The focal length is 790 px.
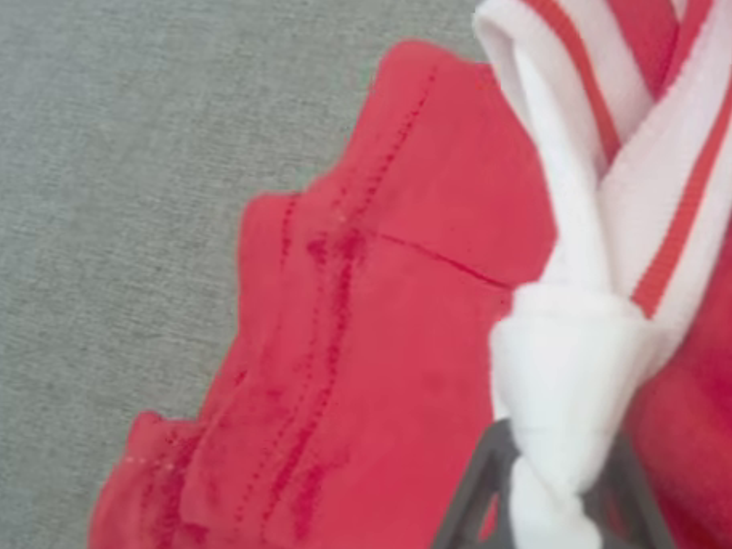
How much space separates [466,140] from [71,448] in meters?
0.126

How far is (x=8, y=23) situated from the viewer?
0.296 meters

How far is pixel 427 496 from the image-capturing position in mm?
142

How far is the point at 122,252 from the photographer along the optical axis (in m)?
0.229

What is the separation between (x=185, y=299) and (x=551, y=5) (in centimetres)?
13.1

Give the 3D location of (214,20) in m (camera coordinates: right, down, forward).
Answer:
(-0.039, -0.070, 0.253)

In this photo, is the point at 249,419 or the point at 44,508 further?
the point at 44,508

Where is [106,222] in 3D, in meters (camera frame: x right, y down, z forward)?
(-0.066, -0.012, 0.236)

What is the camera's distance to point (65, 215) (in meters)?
0.245

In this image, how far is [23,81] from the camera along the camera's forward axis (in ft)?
0.913

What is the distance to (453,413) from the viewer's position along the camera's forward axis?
146 millimetres

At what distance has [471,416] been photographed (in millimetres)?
143

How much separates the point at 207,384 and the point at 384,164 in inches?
2.77

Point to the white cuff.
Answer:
[580, 345]

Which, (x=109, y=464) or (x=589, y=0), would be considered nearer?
(x=589, y=0)

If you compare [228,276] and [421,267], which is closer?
[421,267]

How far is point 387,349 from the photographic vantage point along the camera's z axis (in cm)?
15.8
